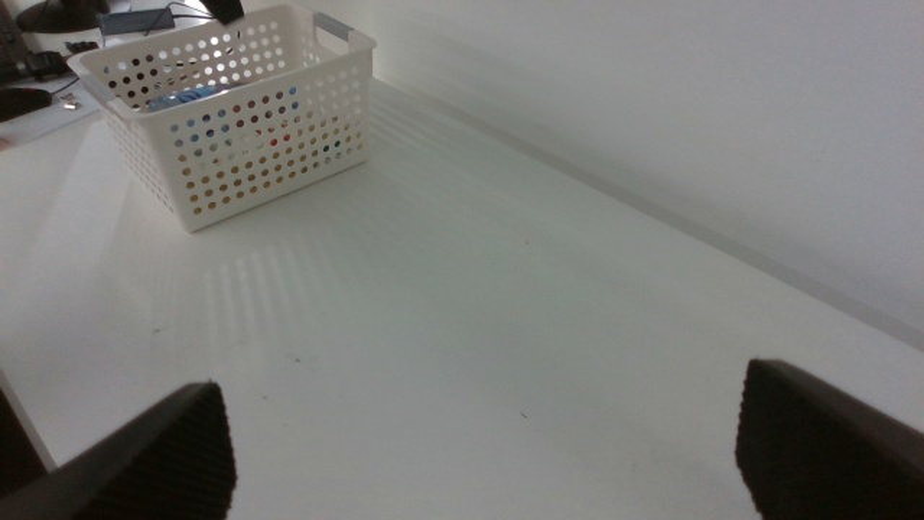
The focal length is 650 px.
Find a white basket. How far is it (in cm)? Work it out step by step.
Location: (233, 149)
Edges: (120, 146), (366, 84)
Apparent size = √((366 - 120)² + (146 - 84)²) = 254 px
Real size ≈ 26.0 cm
Distance from the camera = focal length × real size / apparent size = 650 × 26.0 / 254 = 66.5 cm
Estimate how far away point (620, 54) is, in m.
0.716
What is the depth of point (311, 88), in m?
0.680
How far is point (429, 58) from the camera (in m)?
0.967
